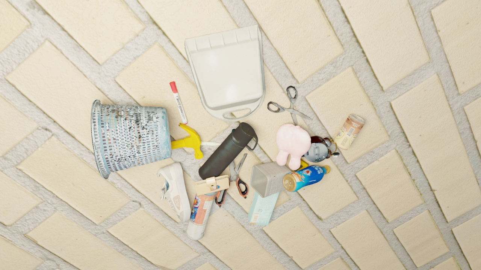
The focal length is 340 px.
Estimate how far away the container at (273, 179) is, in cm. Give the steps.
Edge pixels: (252, 171), (291, 171)
Physical span across the line of sight ~ 13.7 cm
Apparent span = 291 - 252 = 39 px
Distance = focal length * physical span / apparent span = 340 * 13.7 / 39 = 119.4 cm
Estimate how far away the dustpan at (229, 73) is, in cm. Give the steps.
Edge pixels: (231, 29), (231, 121)
Physical span across the line of sight ~ 28.0 cm
Apparent span = 121 - 29 = 92 px
Distance = focal length * physical span / apparent span = 340 * 28.0 / 92 = 103.5 cm
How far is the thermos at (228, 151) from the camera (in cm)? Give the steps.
Edge pixels: (201, 178), (253, 129)
Physical span across the line of sight ~ 23.4 cm
Apparent span = sqrt((253 - 201)**2 + (178 - 129)**2) = 71 px
Distance = focal length * physical span / apparent span = 340 * 23.4 / 71 = 112.1 cm
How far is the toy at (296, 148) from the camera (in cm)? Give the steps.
Edge pixels: (292, 123), (292, 170)
Physical span across the line of sight ~ 15.6 cm
Apparent span = 170 - 123 = 47 px
Distance = focal length * physical span / apparent span = 340 * 15.6 / 47 = 112.9 cm
